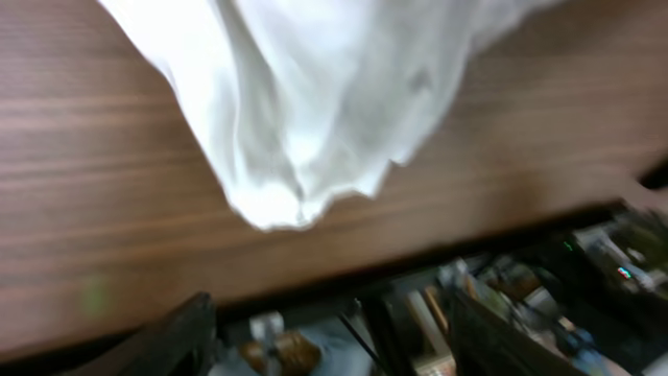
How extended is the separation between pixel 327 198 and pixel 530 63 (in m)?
0.142

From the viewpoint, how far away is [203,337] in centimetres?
9.0

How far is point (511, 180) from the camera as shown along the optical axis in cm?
28.9

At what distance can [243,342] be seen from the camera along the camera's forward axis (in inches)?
11.72

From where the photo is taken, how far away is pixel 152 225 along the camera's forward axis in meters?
0.188

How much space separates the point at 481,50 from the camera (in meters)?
0.170

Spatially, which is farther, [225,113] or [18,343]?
[18,343]

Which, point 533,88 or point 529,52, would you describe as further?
point 533,88

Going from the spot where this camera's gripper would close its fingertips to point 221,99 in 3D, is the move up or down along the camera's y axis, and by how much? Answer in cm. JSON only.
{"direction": "up", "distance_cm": 7.2}

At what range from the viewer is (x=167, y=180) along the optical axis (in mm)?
168

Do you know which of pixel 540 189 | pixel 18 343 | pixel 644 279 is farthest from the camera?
pixel 644 279

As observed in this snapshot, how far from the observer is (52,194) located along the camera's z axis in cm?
15.2

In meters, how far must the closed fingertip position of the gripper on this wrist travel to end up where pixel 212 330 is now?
0.035

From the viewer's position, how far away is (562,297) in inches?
15.15

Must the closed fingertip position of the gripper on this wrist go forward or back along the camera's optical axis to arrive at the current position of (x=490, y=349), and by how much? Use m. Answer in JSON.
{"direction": "back", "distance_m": 0.022}

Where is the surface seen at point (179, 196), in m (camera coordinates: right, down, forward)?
(-0.082, 0.004, 0.179)

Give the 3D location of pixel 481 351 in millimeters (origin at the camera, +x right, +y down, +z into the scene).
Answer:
(34, 38, 78)

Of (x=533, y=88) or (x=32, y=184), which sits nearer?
(x=32, y=184)

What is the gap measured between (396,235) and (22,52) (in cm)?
25.8

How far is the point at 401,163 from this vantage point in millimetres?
220

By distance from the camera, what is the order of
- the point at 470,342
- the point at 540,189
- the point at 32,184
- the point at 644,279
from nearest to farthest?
1. the point at 470,342
2. the point at 32,184
3. the point at 540,189
4. the point at 644,279

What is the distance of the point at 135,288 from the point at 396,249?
0.698 ft

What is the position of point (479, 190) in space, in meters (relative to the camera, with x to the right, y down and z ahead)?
(0.122, 0.001, 0.285)

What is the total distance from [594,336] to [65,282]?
1.543 ft

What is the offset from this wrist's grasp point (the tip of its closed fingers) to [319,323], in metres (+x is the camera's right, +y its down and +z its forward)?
(-0.014, 0.103, 0.249)

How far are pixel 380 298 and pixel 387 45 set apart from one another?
0.270 m

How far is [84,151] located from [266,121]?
0.256 ft
